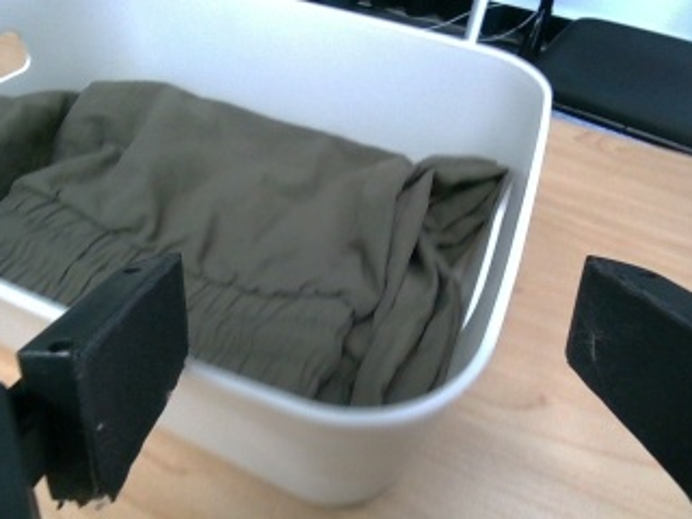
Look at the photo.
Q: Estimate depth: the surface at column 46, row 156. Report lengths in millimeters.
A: 239
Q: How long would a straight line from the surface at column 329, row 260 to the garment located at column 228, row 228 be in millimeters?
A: 54
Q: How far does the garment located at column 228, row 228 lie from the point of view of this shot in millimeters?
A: 219
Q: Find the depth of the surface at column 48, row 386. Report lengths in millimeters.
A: 61
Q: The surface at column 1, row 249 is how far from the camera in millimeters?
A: 184
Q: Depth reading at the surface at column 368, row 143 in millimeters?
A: 270
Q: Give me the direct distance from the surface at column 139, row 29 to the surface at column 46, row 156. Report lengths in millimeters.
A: 103
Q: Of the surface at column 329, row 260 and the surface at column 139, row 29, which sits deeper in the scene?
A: surface at column 139, row 29
